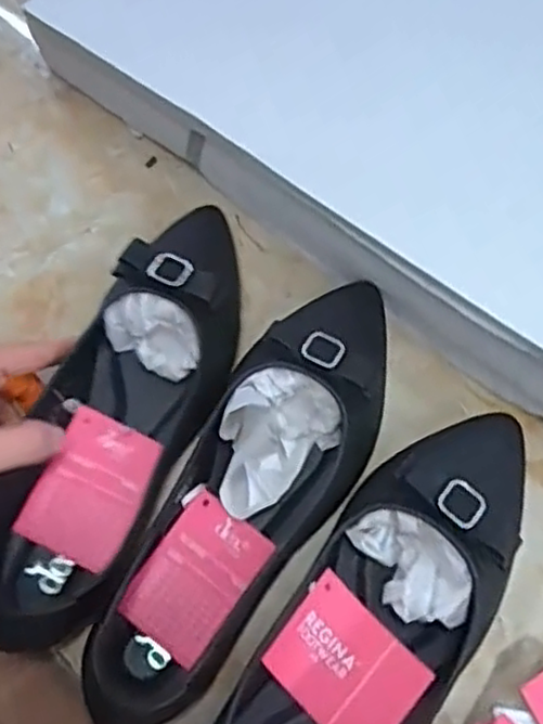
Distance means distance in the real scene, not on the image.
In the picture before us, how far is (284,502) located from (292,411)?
0.049 meters

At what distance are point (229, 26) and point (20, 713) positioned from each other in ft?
1.482

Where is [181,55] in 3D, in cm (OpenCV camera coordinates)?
(-6.7, -22.8, 54.2)

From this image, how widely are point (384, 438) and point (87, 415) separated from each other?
165 millimetres

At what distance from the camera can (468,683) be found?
41.1 centimetres

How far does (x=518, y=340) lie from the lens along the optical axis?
410 millimetres

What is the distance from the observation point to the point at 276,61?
54.5cm

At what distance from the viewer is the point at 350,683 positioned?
0.397m

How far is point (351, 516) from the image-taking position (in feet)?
1.337

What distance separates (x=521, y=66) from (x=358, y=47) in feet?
0.377

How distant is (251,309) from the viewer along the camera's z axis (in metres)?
0.466

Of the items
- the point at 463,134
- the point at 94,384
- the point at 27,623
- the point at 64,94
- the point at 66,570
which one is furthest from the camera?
the point at 463,134

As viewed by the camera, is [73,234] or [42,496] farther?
[73,234]

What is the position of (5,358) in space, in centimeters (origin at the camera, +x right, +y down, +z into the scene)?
(-13.8, -0.2, 39.1)

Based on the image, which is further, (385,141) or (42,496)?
(385,141)

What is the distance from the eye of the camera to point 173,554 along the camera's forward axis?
0.402 metres

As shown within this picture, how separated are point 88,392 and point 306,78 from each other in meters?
0.290

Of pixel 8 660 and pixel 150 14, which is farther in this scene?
pixel 150 14

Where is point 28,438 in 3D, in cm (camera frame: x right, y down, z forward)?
(-12.1, 3.7, 38.0)

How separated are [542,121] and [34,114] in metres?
0.359

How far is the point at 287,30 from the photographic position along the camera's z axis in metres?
0.540

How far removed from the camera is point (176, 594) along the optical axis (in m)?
0.399

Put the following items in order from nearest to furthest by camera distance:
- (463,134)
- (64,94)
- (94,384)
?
(94,384) < (64,94) < (463,134)
